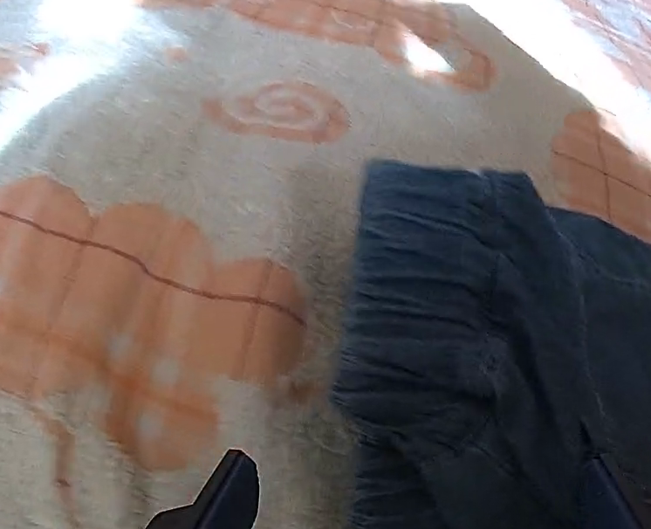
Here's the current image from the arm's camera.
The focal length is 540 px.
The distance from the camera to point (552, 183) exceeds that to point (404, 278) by 0.123 m.
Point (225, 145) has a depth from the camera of 0.230 m.
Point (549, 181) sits 0.259 m from the camera.
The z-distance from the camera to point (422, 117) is 0.273 m.
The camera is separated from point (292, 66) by 0.283 m.
